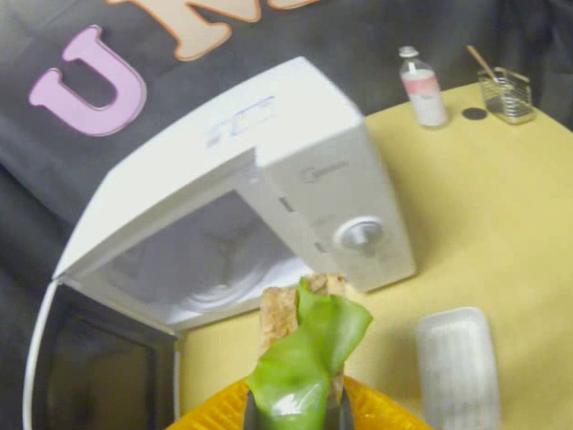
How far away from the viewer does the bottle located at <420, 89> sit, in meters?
roughly 0.448 m

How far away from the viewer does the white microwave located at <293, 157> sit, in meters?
roughly 0.204 m

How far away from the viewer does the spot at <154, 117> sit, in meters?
roughly 0.603 m

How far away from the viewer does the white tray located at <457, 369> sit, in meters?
roughly 0.218 m

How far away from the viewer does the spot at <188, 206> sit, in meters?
roughly 0.252 m

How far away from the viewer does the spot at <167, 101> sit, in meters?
roughly 0.577 m

